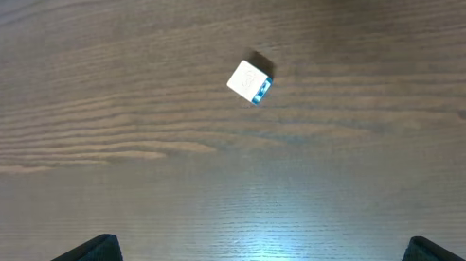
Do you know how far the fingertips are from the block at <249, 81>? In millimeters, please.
Distance is 223 mm.

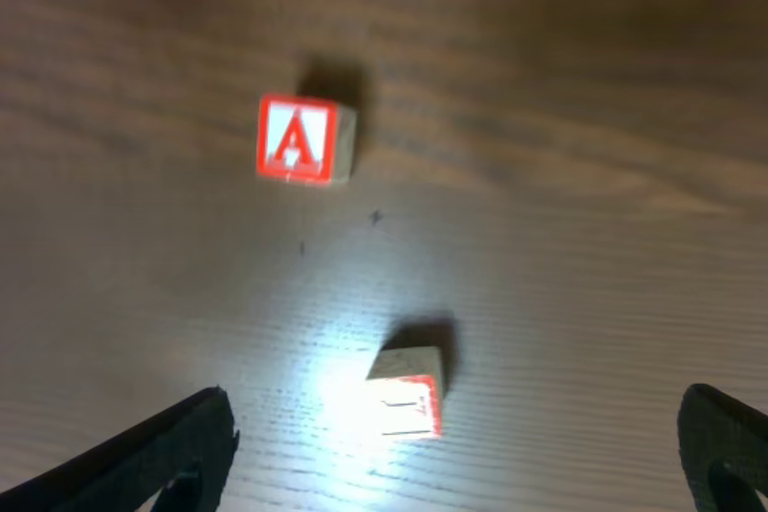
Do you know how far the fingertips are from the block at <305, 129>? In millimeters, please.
Distance is 123 mm.

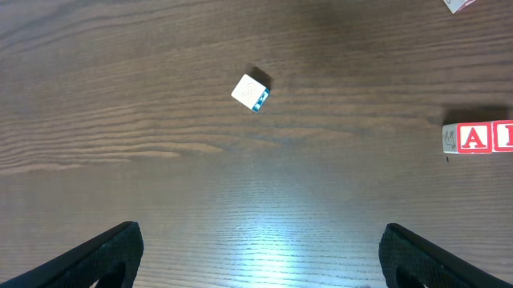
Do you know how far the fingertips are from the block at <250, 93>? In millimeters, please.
Distance is 222 mm.

